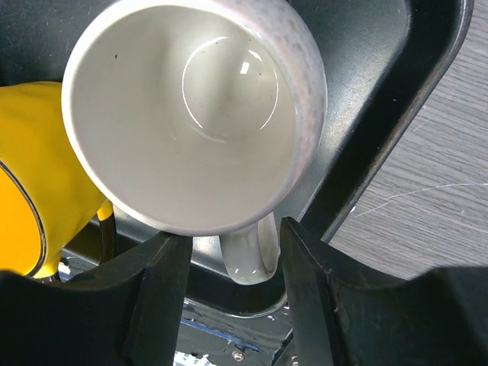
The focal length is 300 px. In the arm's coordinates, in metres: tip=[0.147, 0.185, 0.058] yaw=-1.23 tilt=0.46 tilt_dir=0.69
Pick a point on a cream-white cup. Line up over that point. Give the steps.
Cream-white cup: pixel (194, 103)
Spot straight below the gripper: (235, 222)
Error right in the picture ≈ -0.027 m
Error up in the picture ≈ 0.052 m
Picture right, in the arm's axes = (cos(yaw), sin(yaw)) = (cos(-1.23), sin(-1.23)) = (0.334, -0.942)
Picture up, in the arm's axes = (-sin(yaw), cos(yaw)) = (0.942, 0.334)
Move = error right × picture right + error up × picture up = -0.027 × (0.334, -0.942) + 0.052 × (0.942, 0.334) = (0.040, 0.043) m
New position = tip + move = (0.147, 0.185) + (0.040, 0.043) = (0.187, 0.228) m
Distance to move = √(0.040² + 0.043²) = 0.059 m
Lined up already (within 0.02 m)? 0.059 ≥ 0.02, so no
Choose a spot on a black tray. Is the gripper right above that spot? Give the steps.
Black tray: pixel (386, 49)
Spot straight below the gripper: (235, 222)
Error right in the picture ≈ 0.068 m
Error up in the picture ≈ 0.078 m
Picture right, in the arm's axes = (cos(yaw), sin(yaw)) = (cos(-1.23), sin(-1.23)) = (0.334, -0.942)
Picture up, in the arm's axes = (-sin(yaw), cos(yaw)) = (0.942, 0.334)
Move = error right × picture right + error up × picture up = 0.068 × (0.334, -0.942) + 0.078 × (0.942, 0.334) = (0.096, -0.038) m
New position = tip + move = (0.147, 0.185) + (0.096, -0.038) = (0.243, 0.147) m
Distance to move = √(0.096² + (-0.038)²) = 0.103 m
Lined up (within 0.02 m)? 0.103 ≥ 0.02, so no
